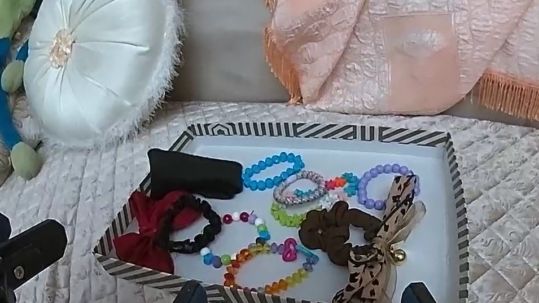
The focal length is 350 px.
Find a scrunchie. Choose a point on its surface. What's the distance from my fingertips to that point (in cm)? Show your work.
Where the fingertips would meet: pixel (301, 295), depth ≈ 12.9 cm
Scrunchie: pixel (325, 228), depth ≈ 30.9 cm
Forward = object depth - fingertip depth = 30.9 - 12.9 = 18.0 cm
Right of the fingertips ≈ 2.3 cm
Down from the fingertips ≈ -1.1 cm
Total distance = √(forward² + right² + down²) = √(18.0² + 2.3² + (-1.1)²) = 18.2 cm
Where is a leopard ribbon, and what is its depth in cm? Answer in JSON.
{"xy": [372, 261], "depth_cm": 26.1}
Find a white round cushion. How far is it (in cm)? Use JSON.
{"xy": [103, 37], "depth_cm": 44.1}
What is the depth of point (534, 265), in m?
0.263
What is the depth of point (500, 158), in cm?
37.7
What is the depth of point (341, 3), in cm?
40.5
